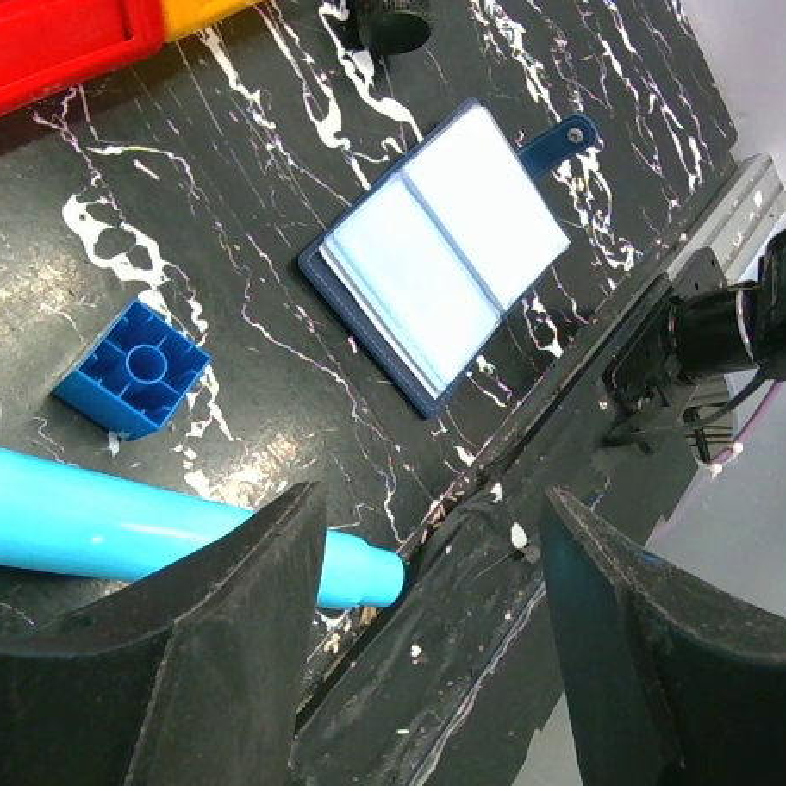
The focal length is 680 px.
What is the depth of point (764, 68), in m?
0.61
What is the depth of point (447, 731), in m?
0.33
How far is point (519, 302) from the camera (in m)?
0.41
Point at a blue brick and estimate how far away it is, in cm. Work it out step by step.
Pixel: (135, 378)
Edges: (95, 346), (175, 409)
Size in pixels = sqrt((175 - 95)**2 + (409 - 346)**2) = 102 px
True size ~ 3.2 cm
Distance = focal length * true size / size in pixels = 680 * 3.2 / 102 = 21.3 cm
